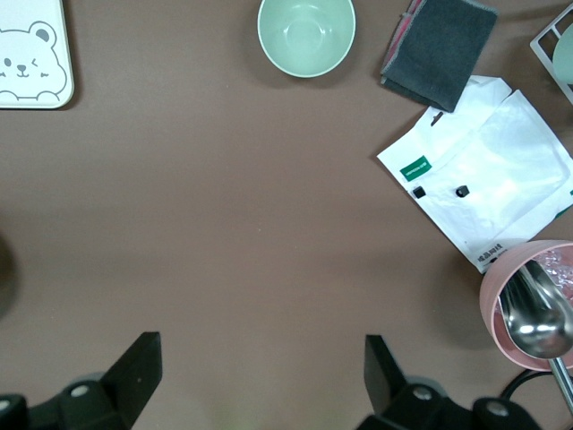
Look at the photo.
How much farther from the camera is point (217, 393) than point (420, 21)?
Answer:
About 163mm.
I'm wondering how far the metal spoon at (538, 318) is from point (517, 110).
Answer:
About 309mm.
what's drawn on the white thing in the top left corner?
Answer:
it has a simple line drawing of a bear on it.
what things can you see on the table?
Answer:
there's a green bowl, a dark folded cloth, a white plastic packet, a pink bowl with a metal spoon in it, and part of a white item with a bear on it.
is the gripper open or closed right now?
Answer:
it's open
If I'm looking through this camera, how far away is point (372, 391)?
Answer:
About 131mm.
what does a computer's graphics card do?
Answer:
it handles the work of drawing images and video for the screen.
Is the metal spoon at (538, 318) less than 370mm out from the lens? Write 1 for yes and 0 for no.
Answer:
0
